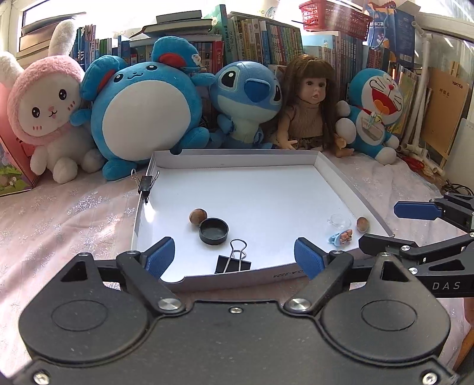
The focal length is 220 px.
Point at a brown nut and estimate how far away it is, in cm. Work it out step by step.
Location: (197, 216)
Endpoints: (190, 222), (204, 210)
Span in pixels = sqrt((204 - 190)^2 + (222 - 210)^2) = 18 px
Actual span: about 2.1 cm
Depth = focal length * actual span / span in pixels = 220 * 2.1 / 18 = 25.7 cm
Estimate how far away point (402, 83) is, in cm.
48.4
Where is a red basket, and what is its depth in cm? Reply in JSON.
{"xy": [334, 16], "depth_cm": 42.5}
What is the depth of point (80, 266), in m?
0.075
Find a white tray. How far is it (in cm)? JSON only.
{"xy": [350, 189], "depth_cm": 31.1}
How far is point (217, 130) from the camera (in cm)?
41.4
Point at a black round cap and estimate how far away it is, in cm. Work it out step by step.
Location: (213, 231)
Endpoints: (198, 231), (228, 231)
Span in pixels = 228 - 198 = 30 px
Actual span: about 3.4 cm
Depth = focal length * actual span / span in pixels = 220 * 3.4 / 30 = 24.9 cm
